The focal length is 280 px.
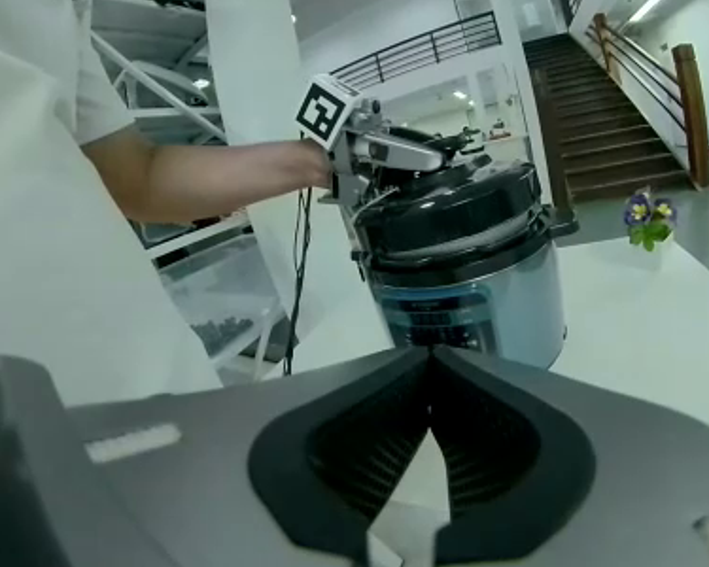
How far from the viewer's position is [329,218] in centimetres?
108.3

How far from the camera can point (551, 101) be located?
1629 millimetres

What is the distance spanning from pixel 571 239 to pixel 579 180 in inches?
41.84

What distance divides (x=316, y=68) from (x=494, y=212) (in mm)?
7905

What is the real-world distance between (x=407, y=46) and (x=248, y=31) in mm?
6339

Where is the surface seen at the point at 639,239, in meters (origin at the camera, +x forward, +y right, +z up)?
(0.324, 0.469, 0.048)

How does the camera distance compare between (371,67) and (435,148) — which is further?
(371,67)

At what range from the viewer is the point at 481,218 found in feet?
0.76

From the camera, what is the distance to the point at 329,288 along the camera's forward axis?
1.11 meters

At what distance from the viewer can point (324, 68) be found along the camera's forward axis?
5978mm

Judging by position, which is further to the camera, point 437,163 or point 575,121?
point 575,121

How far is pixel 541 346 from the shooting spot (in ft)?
0.91

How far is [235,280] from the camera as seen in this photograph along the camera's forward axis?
111.2cm

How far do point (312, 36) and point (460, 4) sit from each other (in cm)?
373.8

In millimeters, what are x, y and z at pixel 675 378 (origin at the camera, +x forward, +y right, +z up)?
(199, 342, -139)

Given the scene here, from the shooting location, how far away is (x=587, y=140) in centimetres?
213.4

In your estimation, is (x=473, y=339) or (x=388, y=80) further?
(x=388, y=80)
